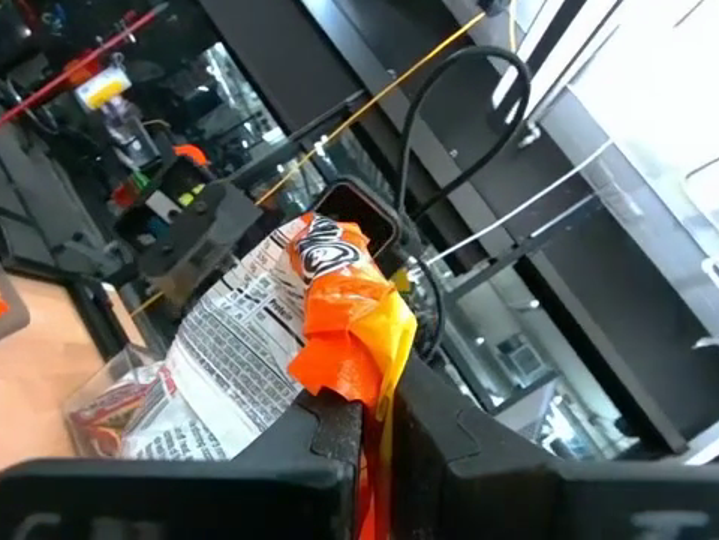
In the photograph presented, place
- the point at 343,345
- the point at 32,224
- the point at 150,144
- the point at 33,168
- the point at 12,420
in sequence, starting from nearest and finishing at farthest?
the point at 343,345, the point at 12,420, the point at 150,144, the point at 32,224, the point at 33,168

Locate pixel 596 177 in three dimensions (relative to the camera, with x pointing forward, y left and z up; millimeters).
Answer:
(3438, -1604, 626)

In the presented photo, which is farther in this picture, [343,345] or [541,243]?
[541,243]

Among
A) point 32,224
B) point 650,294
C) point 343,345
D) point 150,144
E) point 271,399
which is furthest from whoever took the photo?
point 650,294

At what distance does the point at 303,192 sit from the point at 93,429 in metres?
3.162

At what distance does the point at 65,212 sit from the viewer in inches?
120.07

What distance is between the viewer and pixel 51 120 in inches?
126.50

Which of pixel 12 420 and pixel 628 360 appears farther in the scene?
pixel 628 360

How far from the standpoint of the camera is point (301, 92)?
3.434m

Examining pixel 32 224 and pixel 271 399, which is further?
pixel 32 224

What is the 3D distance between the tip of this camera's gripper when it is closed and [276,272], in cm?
3.4

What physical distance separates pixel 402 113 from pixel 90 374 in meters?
3.202

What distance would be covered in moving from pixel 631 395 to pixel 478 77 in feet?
7.940

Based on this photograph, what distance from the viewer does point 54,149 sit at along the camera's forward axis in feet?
10.674

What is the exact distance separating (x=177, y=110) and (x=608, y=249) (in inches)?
126.01

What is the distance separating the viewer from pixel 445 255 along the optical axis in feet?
11.436

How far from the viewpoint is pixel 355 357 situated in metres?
0.088

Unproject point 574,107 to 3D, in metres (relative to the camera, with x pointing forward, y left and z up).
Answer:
(3.263, -1.382, 1.052)

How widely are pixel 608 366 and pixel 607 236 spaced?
2.897 ft

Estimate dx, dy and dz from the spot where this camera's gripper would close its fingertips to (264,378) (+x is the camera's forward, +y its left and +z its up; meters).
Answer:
(0.006, 0.024, -0.006)

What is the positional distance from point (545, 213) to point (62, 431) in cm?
347.1

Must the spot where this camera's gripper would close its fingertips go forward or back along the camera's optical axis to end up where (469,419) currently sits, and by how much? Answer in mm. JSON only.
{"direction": "back", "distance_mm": 39}

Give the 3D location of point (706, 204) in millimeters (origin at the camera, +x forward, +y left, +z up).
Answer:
(2866, -1927, 363)

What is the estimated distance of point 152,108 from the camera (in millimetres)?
3430

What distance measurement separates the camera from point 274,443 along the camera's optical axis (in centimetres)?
6.1

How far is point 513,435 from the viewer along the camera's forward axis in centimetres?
6.6

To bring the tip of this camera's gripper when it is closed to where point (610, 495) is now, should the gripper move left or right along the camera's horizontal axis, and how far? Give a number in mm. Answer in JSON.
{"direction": "right", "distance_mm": 18}
